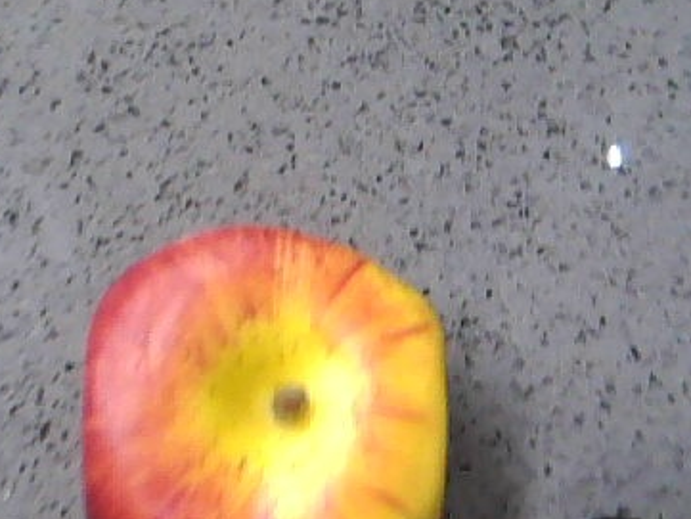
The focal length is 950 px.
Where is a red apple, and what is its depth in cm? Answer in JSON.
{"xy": [265, 389], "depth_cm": 15.7}
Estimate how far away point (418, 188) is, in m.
0.233
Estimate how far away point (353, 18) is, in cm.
24.1
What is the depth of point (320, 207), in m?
0.229
